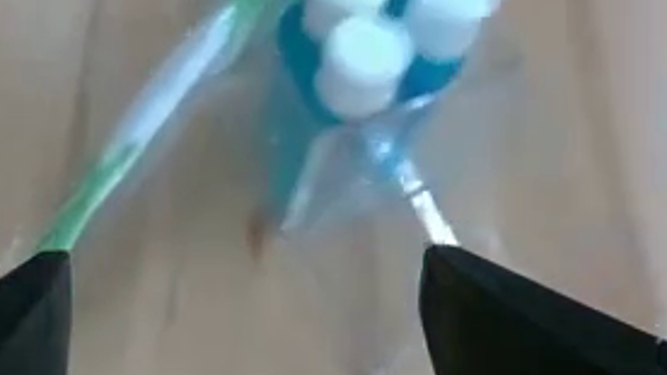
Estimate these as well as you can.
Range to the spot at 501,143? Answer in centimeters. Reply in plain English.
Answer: Along the camera's viewing axis, the spot at 501,143 is 32.6 cm out.
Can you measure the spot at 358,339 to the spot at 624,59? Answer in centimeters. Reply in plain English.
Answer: Between the spot at 358,339 and the spot at 624,59, the distance is 17.4 cm.
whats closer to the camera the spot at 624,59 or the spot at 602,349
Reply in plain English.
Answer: Between the spot at 624,59 and the spot at 602,349, the lens is nearest to the spot at 602,349.
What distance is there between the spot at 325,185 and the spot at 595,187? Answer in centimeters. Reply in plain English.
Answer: A string stretched from the spot at 325,185 to the spot at 595,187 would measure 10.6 cm.
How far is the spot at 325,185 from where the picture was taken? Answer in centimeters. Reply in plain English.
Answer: The depth at the spot at 325,185 is 29.7 cm.
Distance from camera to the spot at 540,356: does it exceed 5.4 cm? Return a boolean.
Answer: true
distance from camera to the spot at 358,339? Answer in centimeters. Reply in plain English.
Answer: The spot at 358,339 appears at a camera distance of 27.8 cm.
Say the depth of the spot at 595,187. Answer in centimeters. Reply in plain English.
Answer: The estimated depth of the spot at 595,187 from the camera is 32.5 cm.
